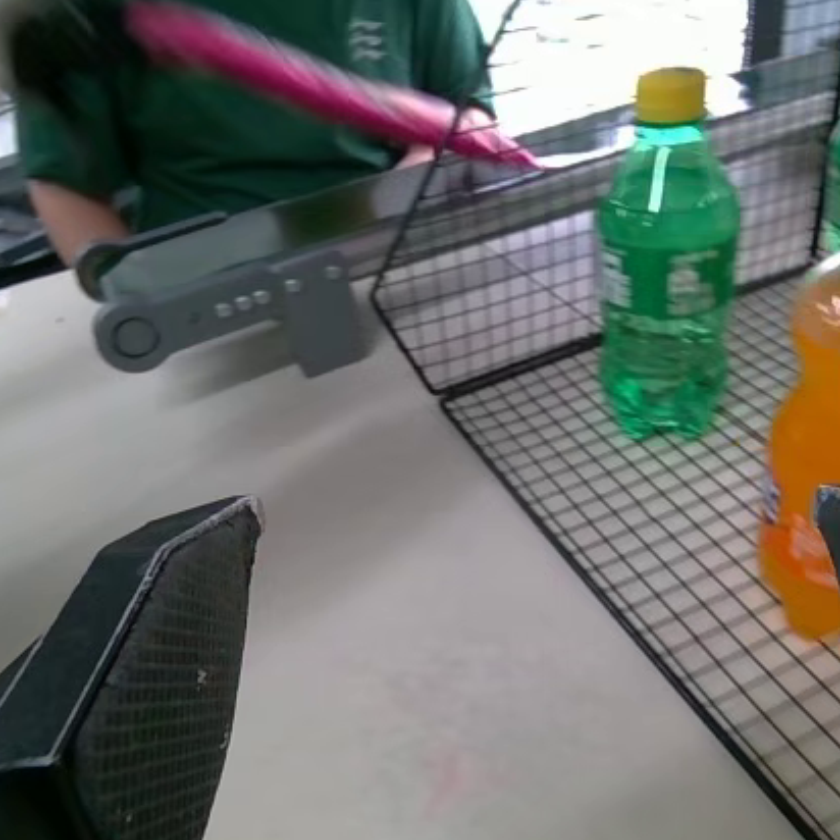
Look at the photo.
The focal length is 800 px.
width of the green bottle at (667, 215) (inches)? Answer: 2.2 inches
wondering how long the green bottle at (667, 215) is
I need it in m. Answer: 0.155 meters
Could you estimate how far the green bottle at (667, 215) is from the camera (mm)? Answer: 321 millimeters
